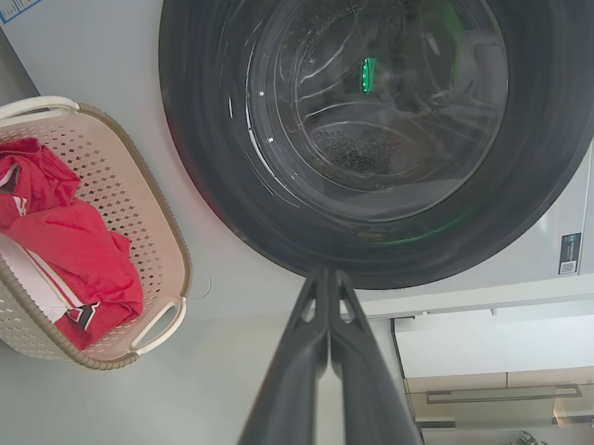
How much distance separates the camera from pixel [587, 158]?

The camera is 37.0 cm from pixel [587, 158].

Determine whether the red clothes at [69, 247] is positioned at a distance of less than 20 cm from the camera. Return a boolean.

false

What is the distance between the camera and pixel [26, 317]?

Pixel [26, 317] sits about 32.3 cm away.

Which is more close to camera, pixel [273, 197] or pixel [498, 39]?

Pixel [498, 39] is in front.

